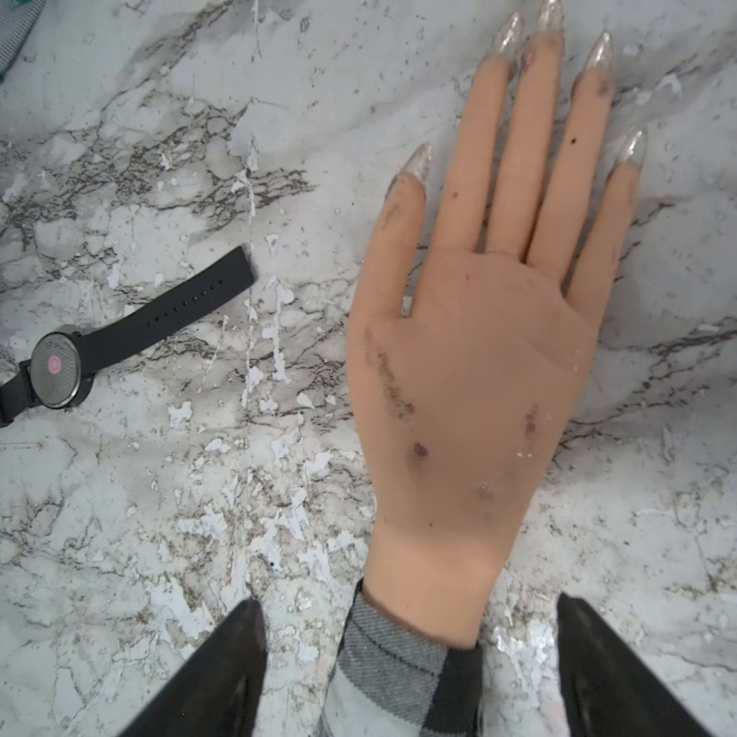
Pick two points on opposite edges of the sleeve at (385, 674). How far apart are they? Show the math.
Actual span ≈ 5.1 cm
Endpoints: (331, 674), (482, 674)
Span in pixels = 482 - 331 = 151 px
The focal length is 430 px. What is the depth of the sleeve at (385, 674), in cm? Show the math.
Depth = focal length * actual span / span in pixels = 430 * 5.1 / 151 = 14.5 cm
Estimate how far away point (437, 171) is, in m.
0.188
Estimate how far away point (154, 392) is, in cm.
22.9
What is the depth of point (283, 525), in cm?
20.5
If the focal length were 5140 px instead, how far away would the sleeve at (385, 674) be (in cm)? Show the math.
Depth = focal length * actual span / span in pixels = 5140 * 5.1 / 151 = 173.6 cm
